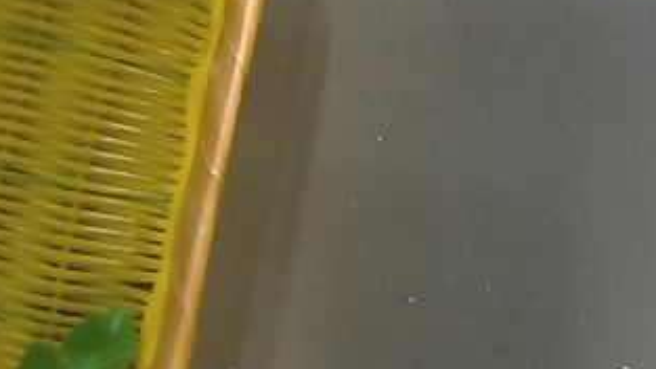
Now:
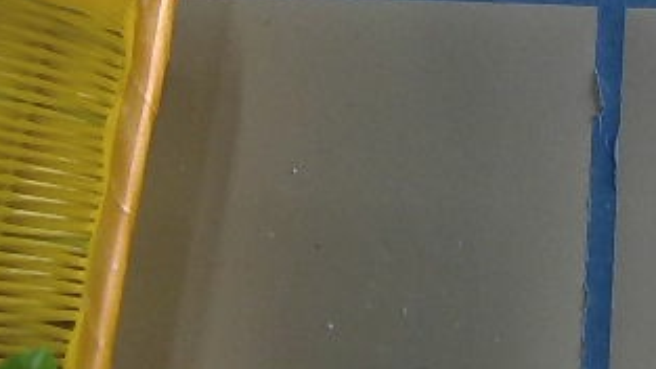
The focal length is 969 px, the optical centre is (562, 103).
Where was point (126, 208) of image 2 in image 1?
[215, 171]
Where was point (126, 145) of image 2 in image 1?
[217, 107]
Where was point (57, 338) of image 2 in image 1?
[135, 300]
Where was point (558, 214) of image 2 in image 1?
[651, 195]
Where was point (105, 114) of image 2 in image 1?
[189, 73]
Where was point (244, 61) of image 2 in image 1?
[331, 24]
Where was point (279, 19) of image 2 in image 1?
out of view
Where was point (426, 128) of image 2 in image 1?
[516, 101]
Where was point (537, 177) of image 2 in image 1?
[630, 155]
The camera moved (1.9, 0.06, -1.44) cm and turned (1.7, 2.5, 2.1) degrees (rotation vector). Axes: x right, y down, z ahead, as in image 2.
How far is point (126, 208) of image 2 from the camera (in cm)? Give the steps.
Same point in image 1: (215, 171)
Lens distortion: small
Corrected for the turn = (215, 171) rotated by (-1.7, -2.5, -2.1) degrees = (169, 215)
Shift in x = 169 − 126 = 43 px
Pixels from centre = 169 − 562 = -393 px
Depth = (focal length × move right − pixels from centre × move ahead) / shift = (969 × 1.9 − (-393) × (-1.44)) / 43 = (1841.1 − 565.92) / 43 = 1275.18 / 43 = 29.7 cm
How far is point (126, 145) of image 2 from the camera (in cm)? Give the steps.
Same point in image 1: (217, 107)
Lens distortion: small
Corrected for the turn = (217, 107) rotated by (-1.7, -2.5, -2.1) degrees = (169, 150)
Shift in x = 169 − 126 = 43 px
Pixels from centre = 169 − 562 = -393 px
Depth = (focal length × move right − pixels from centre × move ahead) / shift = (969 × 1.9 − (-393) × (-1.44)) / 43 = (1841.1 − 565.92) / 43 = 1275.18 / 43 = 29.7 cm
